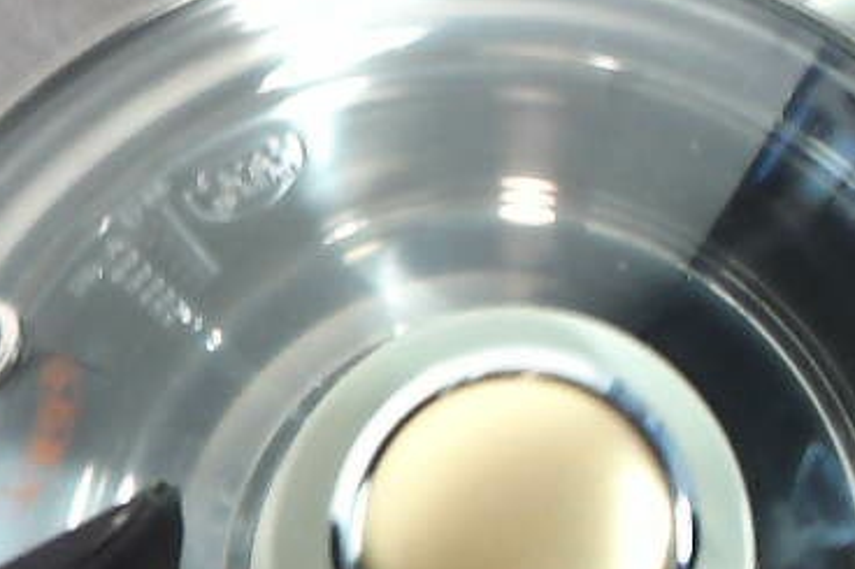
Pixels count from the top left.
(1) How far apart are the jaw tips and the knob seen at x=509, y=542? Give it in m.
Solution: The gap from the gripper tips to the knob seen at x=509, y=542 is around 0.005 m.
